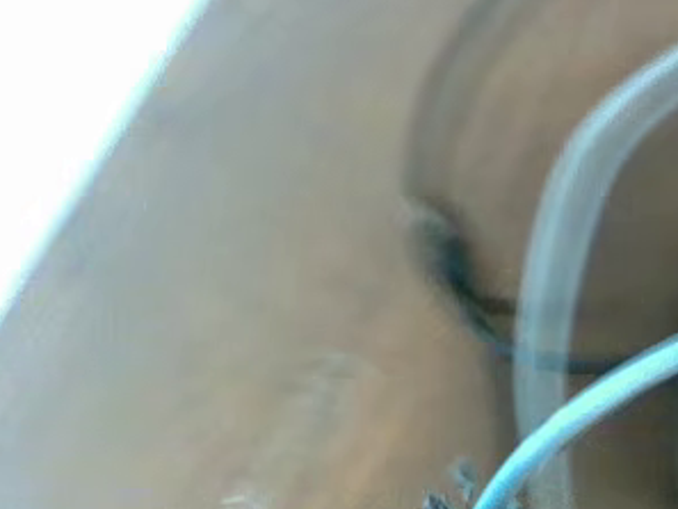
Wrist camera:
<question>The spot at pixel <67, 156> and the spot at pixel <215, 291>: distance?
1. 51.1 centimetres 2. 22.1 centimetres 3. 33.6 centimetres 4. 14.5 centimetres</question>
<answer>2. 22.1 centimetres</answer>
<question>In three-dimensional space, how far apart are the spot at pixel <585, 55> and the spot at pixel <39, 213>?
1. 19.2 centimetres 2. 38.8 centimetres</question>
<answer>2. 38.8 centimetres</answer>
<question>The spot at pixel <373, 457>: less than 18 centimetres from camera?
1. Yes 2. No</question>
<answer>2. No</answer>
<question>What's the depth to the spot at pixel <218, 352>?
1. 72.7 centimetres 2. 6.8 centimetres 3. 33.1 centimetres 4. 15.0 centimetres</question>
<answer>3. 33.1 centimetres</answer>
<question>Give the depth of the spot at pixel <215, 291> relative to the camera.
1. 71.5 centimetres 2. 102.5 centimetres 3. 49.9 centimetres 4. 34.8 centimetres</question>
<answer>4. 34.8 centimetres</answer>
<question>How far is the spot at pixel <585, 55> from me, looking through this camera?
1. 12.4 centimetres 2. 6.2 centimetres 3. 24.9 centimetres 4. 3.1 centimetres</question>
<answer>3. 24.9 centimetres</answer>
